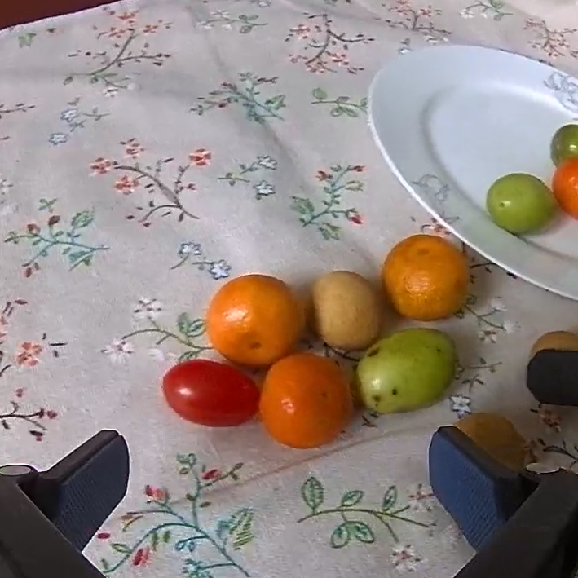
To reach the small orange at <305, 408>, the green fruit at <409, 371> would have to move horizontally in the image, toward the left.
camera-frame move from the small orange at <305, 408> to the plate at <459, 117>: 9.1 centimetres to the right, 13.2 centimetres up and 13.5 centimetres forward
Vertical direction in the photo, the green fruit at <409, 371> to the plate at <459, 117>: up.
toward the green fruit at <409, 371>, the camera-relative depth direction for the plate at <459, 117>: closer
